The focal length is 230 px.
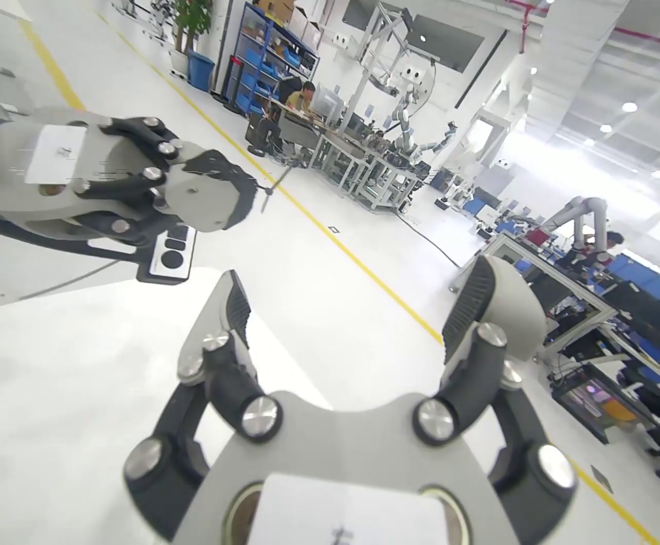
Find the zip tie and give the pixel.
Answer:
(273, 187)

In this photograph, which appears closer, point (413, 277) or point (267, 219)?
point (267, 219)

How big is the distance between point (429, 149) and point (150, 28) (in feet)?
19.256

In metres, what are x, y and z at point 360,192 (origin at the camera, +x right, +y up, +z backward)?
(0.186, 1.084, -4.035)

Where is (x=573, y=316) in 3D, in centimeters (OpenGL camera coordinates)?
(235.8, -65.4, -243.4)

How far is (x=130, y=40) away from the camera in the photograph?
3973 mm

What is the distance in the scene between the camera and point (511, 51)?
455.5 centimetres

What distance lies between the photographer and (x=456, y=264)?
158.85 inches

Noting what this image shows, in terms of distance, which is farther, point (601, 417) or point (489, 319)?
point (601, 417)

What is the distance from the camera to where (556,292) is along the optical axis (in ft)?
8.454

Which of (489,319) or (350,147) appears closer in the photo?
(489,319)

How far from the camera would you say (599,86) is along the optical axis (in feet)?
13.532

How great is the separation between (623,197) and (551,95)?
8.261 feet

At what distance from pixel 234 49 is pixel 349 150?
2.904 metres

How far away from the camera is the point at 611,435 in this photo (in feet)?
6.674

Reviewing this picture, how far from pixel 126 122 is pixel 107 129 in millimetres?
11

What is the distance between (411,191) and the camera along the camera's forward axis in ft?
15.041

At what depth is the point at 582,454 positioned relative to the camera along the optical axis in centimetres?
172.9
